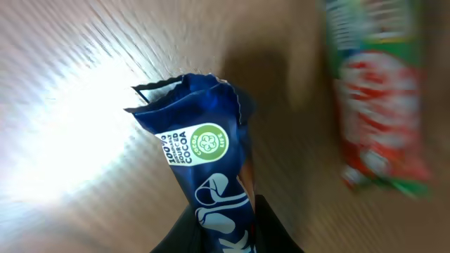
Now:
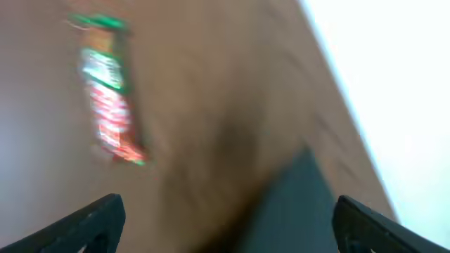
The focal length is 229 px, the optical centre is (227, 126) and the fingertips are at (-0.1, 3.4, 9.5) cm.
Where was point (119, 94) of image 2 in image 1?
[400, 63]
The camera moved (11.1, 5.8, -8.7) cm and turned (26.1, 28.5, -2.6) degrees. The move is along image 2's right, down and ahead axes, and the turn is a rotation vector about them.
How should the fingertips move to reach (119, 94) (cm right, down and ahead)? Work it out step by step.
Match in image 1: (400, 63)
Lens distortion: small
Without the rotation = (400, 63) rotated by (-26.1, -28.5, 2.6) degrees = (259, 177)
Parallax in x = 259 − 119 = 140 px
Pixels from centre = 259 − 227 = 32 px
Depth = (focal length × move right − pixels from centre × move ahead) ÷ parallax = (229 × 11.1 − 32 × (-8.7)) ÷ 140 = (2541.9 − (-278.4)) ÷ 140 = 2820.3 ÷ 140 = 20.1 cm
Right of the camera = (x − centre x) × depth ÷ focal length = (119 − 227) × 20.1 ÷ 229 = -9.5 cm
Down from the camera = (y − centre y) × depth ÷ focal length = (94 − 126) × 20.1 ÷ 229 = -2.8 cm
Offset = (right, down, depth) − fingertips = (-9.5, -2.8, 20.1) − (-0.1, 3.4, 9.5) = (-9.4, -6.2, 10.6) cm
If I closed now, would that point be between the fingertips? no
